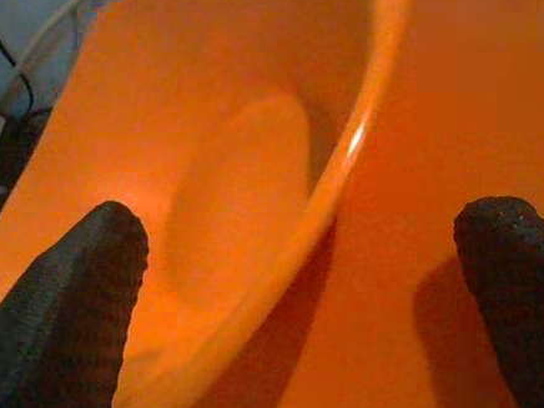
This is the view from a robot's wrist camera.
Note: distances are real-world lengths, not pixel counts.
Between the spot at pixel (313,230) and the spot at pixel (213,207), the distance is 10 cm.
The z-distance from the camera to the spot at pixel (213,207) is 18 cm.
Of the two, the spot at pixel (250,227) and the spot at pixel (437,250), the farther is the spot at pixel (250,227).
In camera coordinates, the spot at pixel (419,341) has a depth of 10 cm.
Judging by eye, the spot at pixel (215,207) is 18 cm from the camera.
